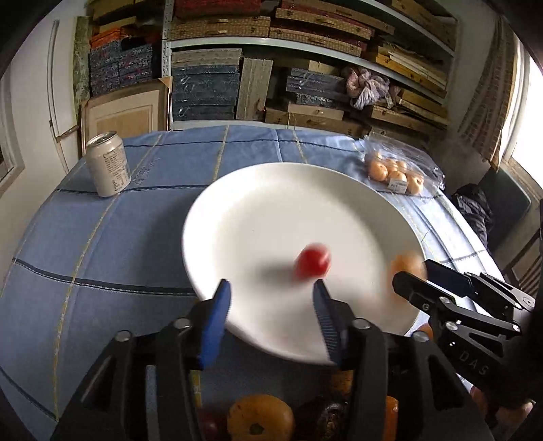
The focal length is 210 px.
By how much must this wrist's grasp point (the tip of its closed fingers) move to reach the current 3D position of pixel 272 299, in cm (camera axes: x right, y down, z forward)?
(0.0, 2.4, 4.2)

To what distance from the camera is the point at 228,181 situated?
0.239 m

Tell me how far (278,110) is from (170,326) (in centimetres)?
124.5

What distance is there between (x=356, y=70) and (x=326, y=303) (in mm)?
1407

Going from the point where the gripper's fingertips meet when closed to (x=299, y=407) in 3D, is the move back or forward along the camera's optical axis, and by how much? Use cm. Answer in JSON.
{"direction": "back", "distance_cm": 2.6}

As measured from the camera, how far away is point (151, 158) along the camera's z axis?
33.0 cm

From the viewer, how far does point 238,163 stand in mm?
339

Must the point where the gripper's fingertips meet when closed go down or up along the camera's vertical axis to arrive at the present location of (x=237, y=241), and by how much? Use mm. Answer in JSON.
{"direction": "up", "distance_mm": 24}

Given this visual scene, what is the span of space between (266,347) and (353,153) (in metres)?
0.448

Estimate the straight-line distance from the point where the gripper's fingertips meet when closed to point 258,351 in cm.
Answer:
6.3

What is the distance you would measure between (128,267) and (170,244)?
55mm

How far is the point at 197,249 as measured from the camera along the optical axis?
0.562 ft

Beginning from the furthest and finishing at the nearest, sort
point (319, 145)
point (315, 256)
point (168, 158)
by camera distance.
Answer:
point (319, 145), point (168, 158), point (315, 256)

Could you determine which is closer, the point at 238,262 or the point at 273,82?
the point at 238,262

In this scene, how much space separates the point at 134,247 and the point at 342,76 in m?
1.398

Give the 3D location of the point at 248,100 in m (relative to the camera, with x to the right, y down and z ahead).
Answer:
(-0.141, -0.752, 1.035)

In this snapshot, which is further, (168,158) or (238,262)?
(168,158)

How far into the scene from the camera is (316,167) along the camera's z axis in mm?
288

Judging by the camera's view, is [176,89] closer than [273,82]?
Yes

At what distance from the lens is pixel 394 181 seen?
1.100 feet

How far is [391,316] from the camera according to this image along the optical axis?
156 millimetres

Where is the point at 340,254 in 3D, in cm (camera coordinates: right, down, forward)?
(7.4, 2.5, 21.9)

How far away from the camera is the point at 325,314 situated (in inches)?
3.63

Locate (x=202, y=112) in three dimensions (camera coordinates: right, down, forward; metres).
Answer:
(-0.413, -0.694, 1.032)

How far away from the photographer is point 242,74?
0.913 m

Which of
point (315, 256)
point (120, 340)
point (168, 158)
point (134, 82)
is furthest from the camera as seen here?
point (134, 82)

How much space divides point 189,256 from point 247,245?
6.7 cm
